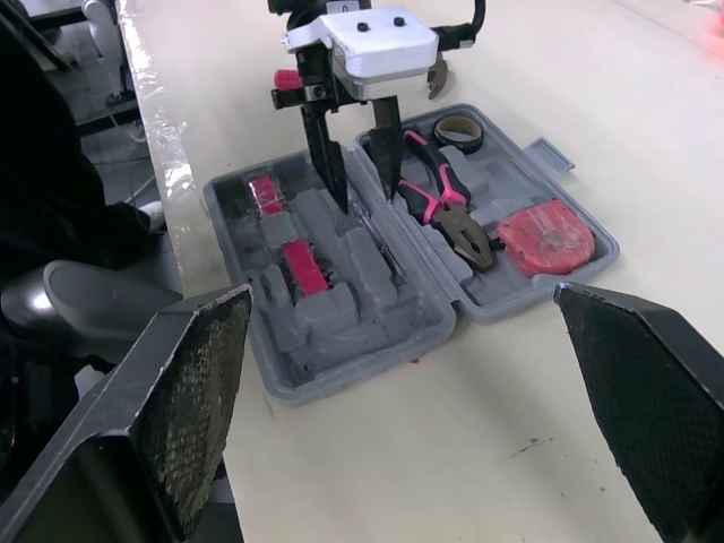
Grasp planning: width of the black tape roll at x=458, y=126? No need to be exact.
Something like 4 centimetres.
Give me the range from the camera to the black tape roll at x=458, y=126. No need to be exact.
It's 38 centimetres away.
